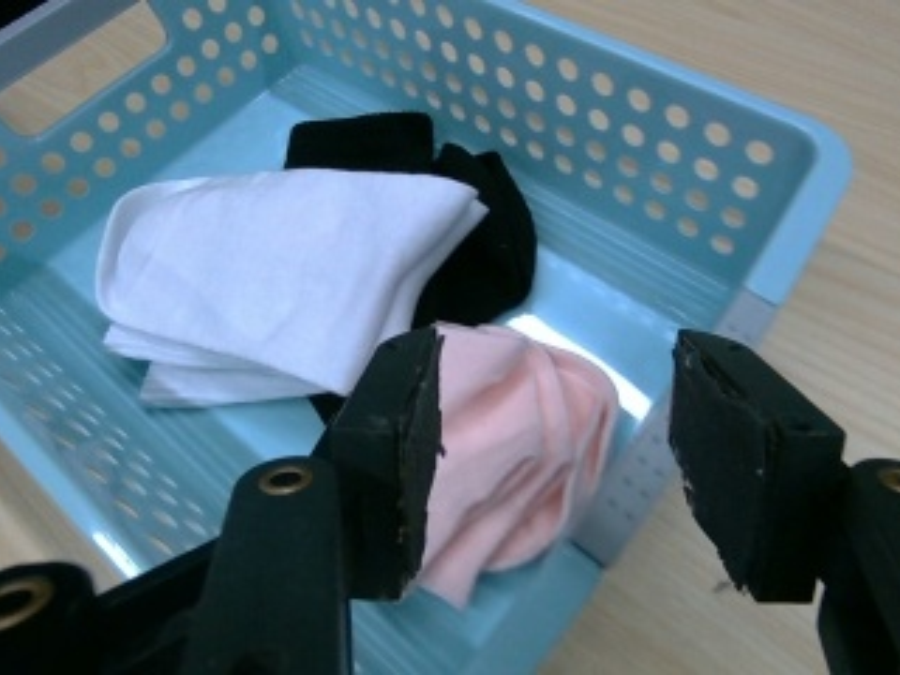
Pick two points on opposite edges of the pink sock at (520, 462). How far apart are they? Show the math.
Physical size ≈ 7.6 cm
Endpoints: (511, 568), (531, 341)
Size in pixels = √((531 − 511)² + (568 − 341)²) = 228 px
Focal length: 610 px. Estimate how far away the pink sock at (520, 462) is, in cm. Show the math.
Distance from the camera = focal length × physical size ÷ size in pixels = 610 × 7.6 ÷ 228 = 20.3 cm
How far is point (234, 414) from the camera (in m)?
0.241
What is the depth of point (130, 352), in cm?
23.7
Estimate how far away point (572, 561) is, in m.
0.130
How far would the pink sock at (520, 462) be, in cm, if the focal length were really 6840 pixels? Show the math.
Distance from the camera = focal length × physical size ÷ size in pixels = 6840 × 7.6 ÷ 228 = 228.0 cm
